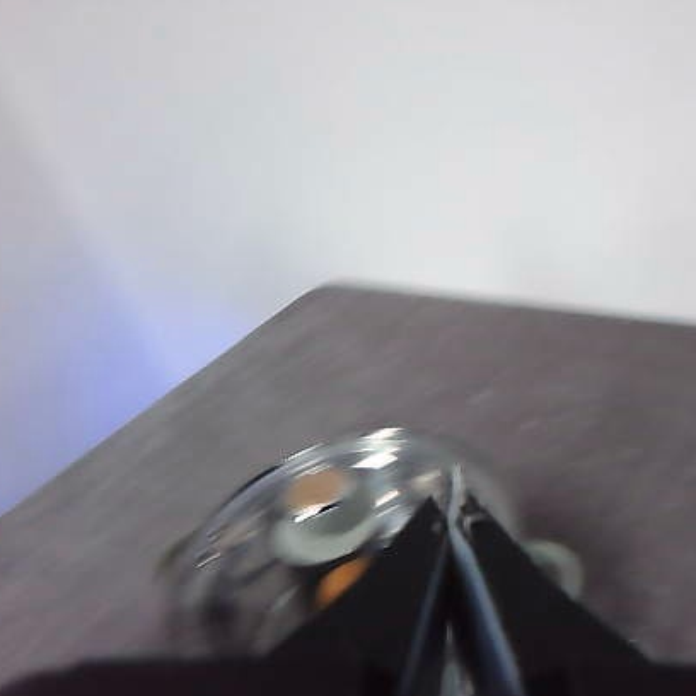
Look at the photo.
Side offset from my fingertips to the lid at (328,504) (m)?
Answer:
Left 0.074 metres.
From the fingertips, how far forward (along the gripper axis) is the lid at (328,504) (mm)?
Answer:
Around 289 millimetres.
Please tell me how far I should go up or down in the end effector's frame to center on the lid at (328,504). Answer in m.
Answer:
Down 0.176 metres.
